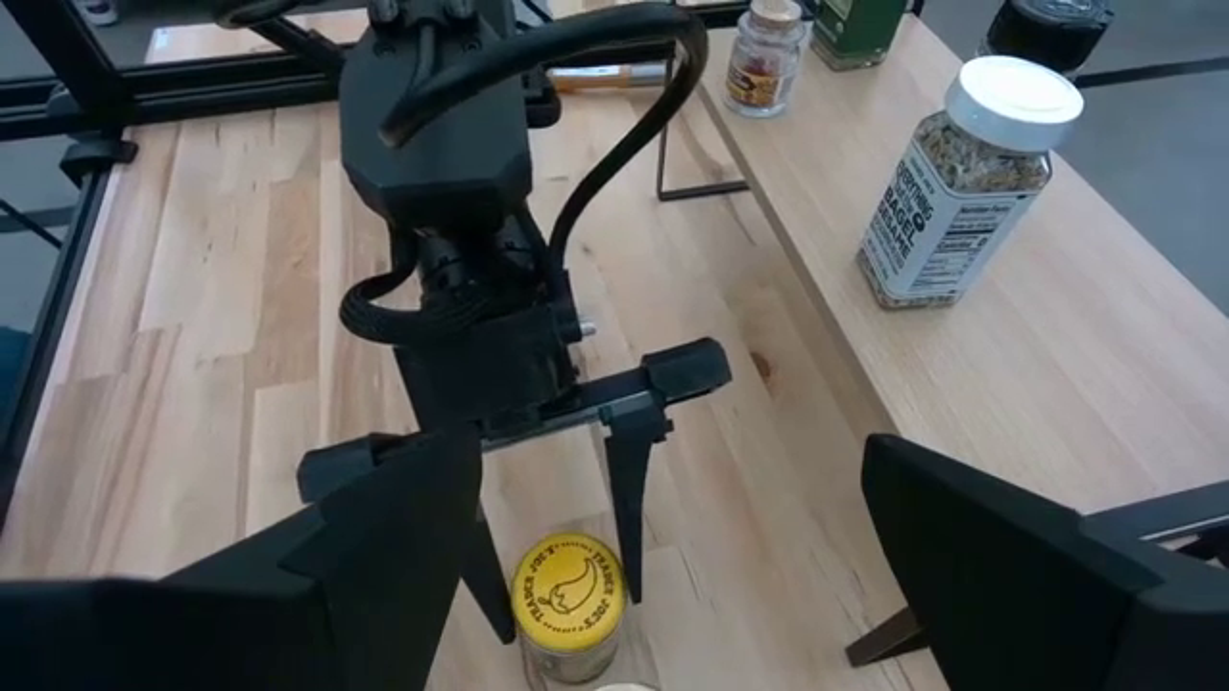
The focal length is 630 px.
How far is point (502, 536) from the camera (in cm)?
38.4
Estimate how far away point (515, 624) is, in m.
0.260
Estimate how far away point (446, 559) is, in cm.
9.1
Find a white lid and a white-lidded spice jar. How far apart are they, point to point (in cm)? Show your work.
White lid: pixel (1012, 102), depth ≈ 22.5 cm
White-lidded spice jar: pixel (970, 175), depth ≈ 24.1 cm
Difference in the image plane ≈ 2.3 cm
Depth difference = 24.1 - 22.5 = 1.6 cm
Total distance = sqrt(difference in the image plane^2 + depth difference^2) = sqrt(2.3^2 + 1.6^2) = 2.8 cm
